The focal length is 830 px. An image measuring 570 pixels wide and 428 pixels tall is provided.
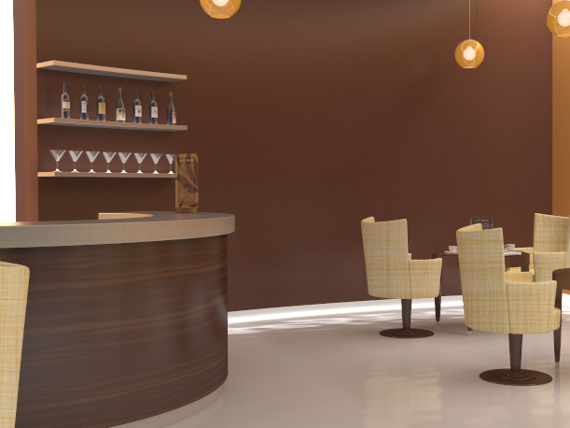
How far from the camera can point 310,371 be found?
5.76 metres

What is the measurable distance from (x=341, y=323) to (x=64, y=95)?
3201 mm

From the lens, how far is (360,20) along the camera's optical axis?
28.0 feet

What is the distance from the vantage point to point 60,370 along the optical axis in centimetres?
403

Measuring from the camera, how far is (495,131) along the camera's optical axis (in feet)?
29.6

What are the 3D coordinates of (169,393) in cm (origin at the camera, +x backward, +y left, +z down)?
(-445, 61, 95)

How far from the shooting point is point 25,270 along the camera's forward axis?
2.95 metres

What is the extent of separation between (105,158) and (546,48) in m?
5.10

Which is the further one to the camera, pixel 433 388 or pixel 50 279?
pixel 433 388

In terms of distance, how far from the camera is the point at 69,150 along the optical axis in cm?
680

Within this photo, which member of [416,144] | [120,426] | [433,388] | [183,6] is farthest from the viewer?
[416,144]

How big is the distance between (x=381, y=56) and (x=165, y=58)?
2356mm

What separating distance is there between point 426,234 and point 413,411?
4.34m

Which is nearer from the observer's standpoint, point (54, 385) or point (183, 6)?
point (54, 385)

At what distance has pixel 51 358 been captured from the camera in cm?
400

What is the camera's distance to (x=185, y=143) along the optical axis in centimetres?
768

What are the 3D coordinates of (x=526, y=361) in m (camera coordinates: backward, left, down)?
(-5.96, -1.77, 1.08)

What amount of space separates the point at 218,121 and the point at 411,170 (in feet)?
7.25

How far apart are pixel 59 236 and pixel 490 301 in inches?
106

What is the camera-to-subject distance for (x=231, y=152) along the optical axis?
26.1 feet

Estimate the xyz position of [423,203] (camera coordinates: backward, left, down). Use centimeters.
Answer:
(-881, -148, -12)

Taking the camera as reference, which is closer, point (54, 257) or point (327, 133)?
point (54, 257)

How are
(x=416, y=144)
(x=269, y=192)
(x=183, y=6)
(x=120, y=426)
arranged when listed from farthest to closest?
(x=416, y=144) → (x=269, y=192) → (x=183, y=6) → (x=120, y=426)
